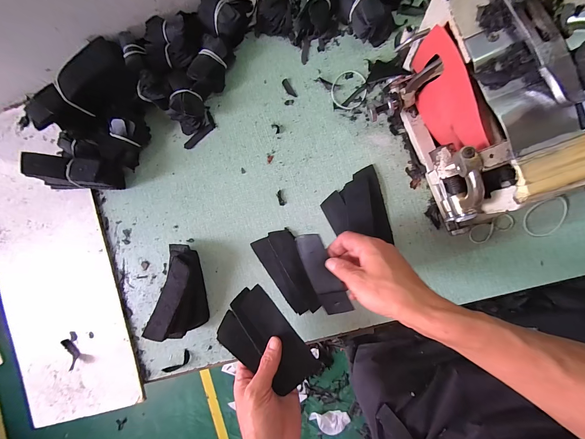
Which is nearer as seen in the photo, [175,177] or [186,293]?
[186,293]

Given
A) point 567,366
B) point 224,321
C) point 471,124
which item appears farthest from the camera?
point 224,321

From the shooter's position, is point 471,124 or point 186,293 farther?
point 186,293

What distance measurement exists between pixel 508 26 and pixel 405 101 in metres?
0.12

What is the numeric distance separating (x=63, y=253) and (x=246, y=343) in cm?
36.7

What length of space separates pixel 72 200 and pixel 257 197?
31.9 centimetres

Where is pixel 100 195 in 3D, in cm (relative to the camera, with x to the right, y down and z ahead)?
(-32.9, -4.2, 44.0)

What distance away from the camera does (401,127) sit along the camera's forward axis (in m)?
0.37

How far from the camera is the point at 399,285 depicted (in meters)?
0.25

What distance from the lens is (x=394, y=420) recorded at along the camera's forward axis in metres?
0.32

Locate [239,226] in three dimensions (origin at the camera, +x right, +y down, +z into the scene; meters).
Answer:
(-0.084, 0.012, 0.408)

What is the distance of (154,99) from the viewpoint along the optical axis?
0.39 meters

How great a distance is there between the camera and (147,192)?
1.414 feet

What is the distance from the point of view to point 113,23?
384 mm

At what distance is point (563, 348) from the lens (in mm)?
203

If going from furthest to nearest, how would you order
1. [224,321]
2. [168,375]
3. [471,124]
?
[168,375] > [224,321] > [471,124]

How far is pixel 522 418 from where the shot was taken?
0.27 m

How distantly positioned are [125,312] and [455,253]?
521 millimetres

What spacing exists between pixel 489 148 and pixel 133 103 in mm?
482

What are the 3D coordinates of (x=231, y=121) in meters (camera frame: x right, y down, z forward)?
(-0.099, -0.158, 0.413)

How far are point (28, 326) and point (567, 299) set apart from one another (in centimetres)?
83.7

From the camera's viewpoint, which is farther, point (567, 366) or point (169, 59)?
point (169, 59)

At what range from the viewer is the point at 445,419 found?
11.86 inches
